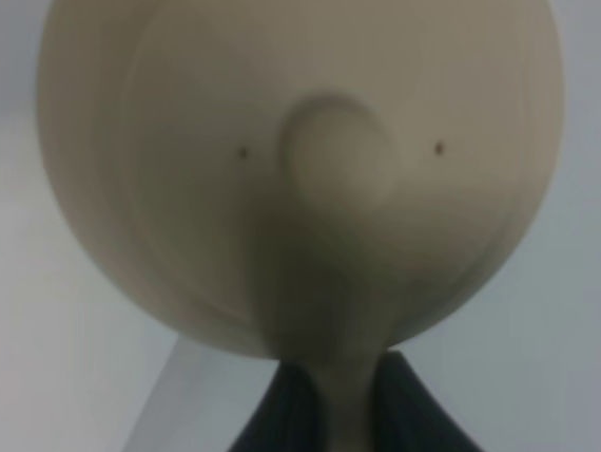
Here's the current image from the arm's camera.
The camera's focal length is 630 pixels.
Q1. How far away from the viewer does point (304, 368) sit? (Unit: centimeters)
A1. 11.0 centimeters

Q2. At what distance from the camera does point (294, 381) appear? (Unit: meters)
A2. 0.103 meters

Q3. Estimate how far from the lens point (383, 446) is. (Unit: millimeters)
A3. 100 millimeters

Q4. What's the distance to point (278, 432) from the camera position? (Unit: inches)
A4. 3.5 inches

